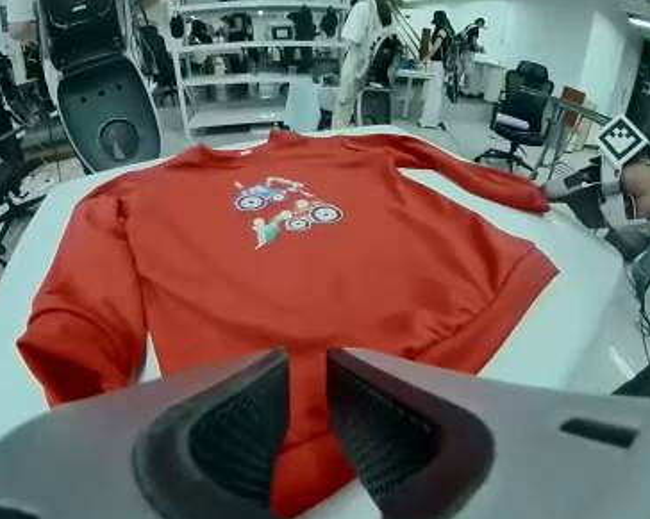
If I'm looking through this camera, how far away is the point at (120, 266), in cm? Reply in plain English.
Answer: It's about 20 centimeters away.
60 centimeters: is the point at (211, 200) farther than that from the camera?
Answer: No
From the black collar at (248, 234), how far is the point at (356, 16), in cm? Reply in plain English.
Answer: This image doesn't seem to have a black collar in it.
how far is it the point at (243, 116) to the red hem at (515, 309)
Use cm. Reply in plain English.
Answer: Roughly 330 centimeters.
